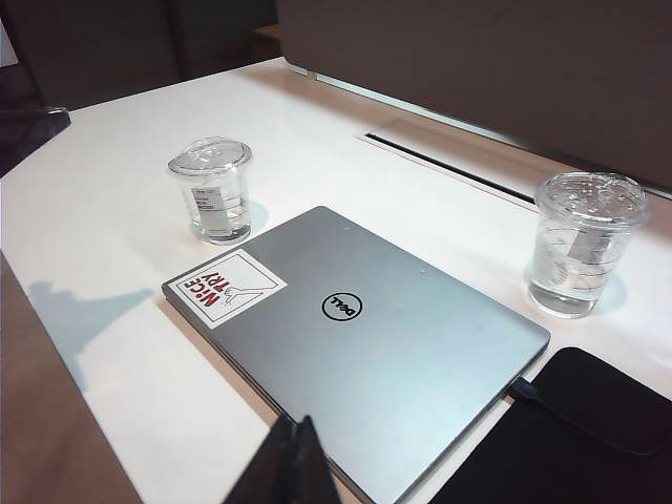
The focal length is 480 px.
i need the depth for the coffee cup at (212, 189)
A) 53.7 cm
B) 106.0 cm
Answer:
A
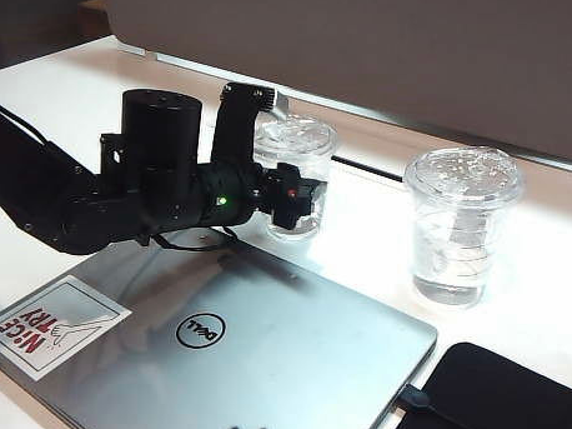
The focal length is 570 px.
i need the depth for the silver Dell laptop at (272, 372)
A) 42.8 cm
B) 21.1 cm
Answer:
A
